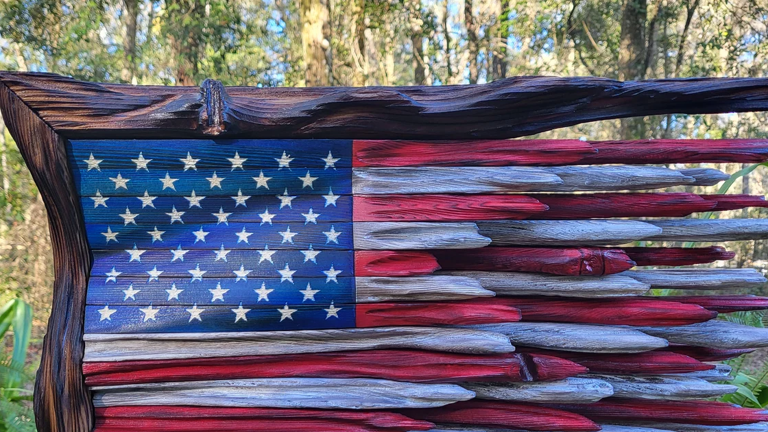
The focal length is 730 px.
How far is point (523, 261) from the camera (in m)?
0.87
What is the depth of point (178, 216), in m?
0.84
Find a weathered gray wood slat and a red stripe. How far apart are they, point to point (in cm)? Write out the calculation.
Weathered gray wood slat: pixel (290, 342), depth ≈ 83.0 cm
Red stripe: pixel (315, 365), depth ≈ 84.0 cm
Gap across the image ≈ 3.9 cm
Depth gap = 84.0 - 83.0 = 1.0 cm
Distance = √(gap across the image² + depth gap²) = √(3.9² + 1.0²) = 4.0 cm
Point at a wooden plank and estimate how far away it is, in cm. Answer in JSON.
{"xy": [288, 393], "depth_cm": 82.1}
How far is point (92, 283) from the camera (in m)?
0.82
